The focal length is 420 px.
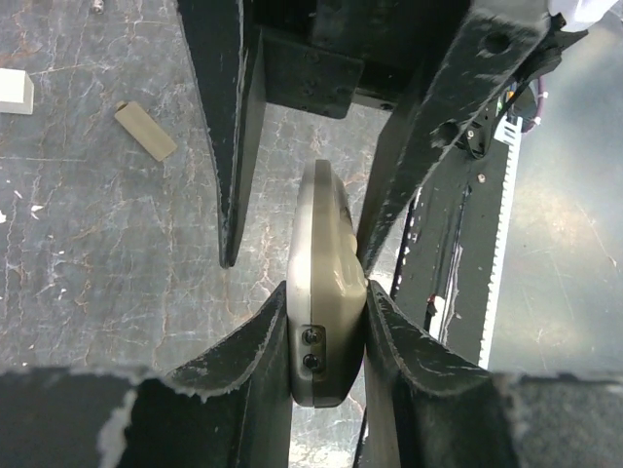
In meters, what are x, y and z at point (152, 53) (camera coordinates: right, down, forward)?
(-0.153, -0.175, 0.414)

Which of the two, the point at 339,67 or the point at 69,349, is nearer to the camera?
the point at 339,67

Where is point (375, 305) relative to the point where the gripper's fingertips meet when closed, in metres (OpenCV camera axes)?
(0.011, 0.000, -0.035)

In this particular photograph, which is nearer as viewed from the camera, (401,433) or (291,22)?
(401,433)

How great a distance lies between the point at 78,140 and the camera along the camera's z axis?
1.242ft

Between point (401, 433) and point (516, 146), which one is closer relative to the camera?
point (401, 433)

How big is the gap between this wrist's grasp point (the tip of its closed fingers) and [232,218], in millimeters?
46

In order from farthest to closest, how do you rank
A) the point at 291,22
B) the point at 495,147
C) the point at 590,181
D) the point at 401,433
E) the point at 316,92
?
1. the point at 590,181
2. the point at 495,147
3. the point at 316,92
4. the point at 291,22
5. the point at 401,433

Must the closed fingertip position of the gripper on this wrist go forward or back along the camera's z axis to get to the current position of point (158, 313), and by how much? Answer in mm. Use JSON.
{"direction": "forward", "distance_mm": 221}

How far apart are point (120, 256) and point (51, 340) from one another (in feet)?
0.270

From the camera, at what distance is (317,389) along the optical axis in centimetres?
11.4

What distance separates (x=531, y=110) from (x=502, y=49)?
1.659ft

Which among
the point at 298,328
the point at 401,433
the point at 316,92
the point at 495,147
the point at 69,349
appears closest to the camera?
the point at 401,433

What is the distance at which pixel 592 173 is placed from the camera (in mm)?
559

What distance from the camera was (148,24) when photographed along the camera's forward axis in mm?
419

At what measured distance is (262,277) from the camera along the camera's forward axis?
1.319 ft

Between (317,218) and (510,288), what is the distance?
0.424 m

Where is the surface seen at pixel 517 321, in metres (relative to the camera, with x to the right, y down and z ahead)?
(0.239, 0.101, 0.474)

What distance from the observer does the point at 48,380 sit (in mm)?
35

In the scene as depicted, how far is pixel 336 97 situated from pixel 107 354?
11.55 inches

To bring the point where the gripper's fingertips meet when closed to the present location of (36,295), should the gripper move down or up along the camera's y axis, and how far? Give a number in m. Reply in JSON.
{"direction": "down", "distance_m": 0.031}

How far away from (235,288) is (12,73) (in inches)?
9.89

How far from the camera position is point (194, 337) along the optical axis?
0.374m

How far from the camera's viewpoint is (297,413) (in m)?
0.386

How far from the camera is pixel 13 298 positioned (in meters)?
0.342

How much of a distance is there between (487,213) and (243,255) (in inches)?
11.42

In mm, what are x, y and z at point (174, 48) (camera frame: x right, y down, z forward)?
(-134, -183, 422)
